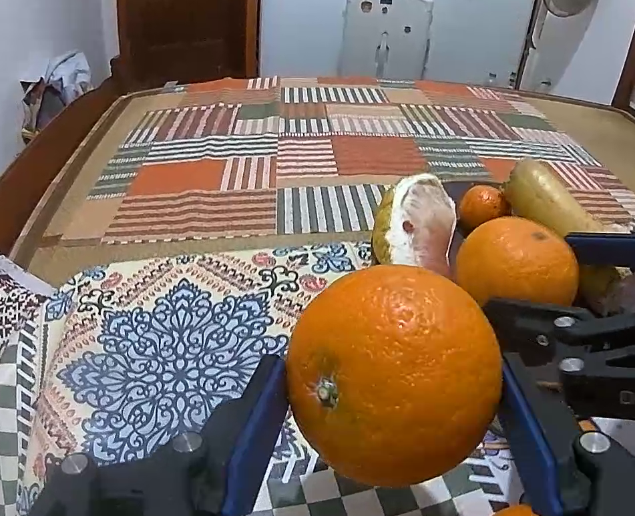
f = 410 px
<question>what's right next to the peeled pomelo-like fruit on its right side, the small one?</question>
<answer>A small orange citrus fruit, like a mandarin, is just to the right of it.</answer>
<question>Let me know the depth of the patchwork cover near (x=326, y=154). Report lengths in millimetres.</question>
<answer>787 millimeters.</answer>
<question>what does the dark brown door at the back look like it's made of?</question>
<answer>It looks like wood.</answer>
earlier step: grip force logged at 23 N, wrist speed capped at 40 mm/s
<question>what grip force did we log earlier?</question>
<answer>23 N</answer>
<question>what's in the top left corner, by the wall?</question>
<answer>It looks like a bundle of crumpled cloth or clothes.</answer>
